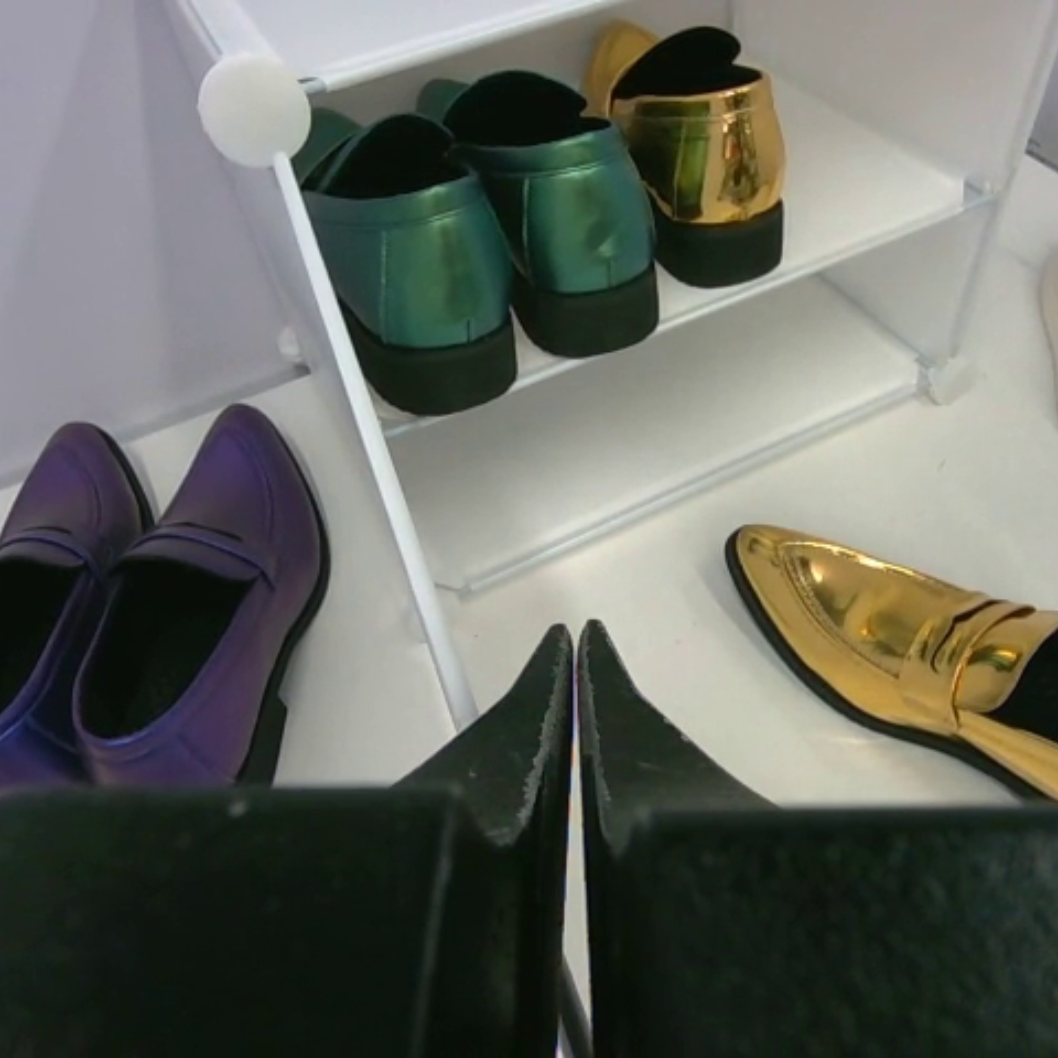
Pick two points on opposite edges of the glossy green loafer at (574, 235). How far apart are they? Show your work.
Actual size ≈ 15.8 cm
Edges: (497, 73), (626, 345)
Apparent size = √((626 - 497)² + (345 - 73)²) = 301 px
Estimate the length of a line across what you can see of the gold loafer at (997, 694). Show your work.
Actual size ≈ 8.8 cm
Edges: (963, 758), (1042, 610)
Apparent size = √((1042 - 963)² + (758 - 610)²) = 168 px
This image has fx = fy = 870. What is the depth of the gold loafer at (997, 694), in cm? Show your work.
Distance from the camera = focal length × actual size / apparent size = 870 × 8.8 / 168 = 45.6 cm
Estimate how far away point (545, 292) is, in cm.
44.8
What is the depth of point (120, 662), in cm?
45.4
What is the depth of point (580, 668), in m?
0.122
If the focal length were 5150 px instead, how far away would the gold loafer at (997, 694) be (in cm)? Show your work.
Distance from the camera = focal length × actual size / apparent size = 5150 × 8.8 / 168 = 269.8 cm
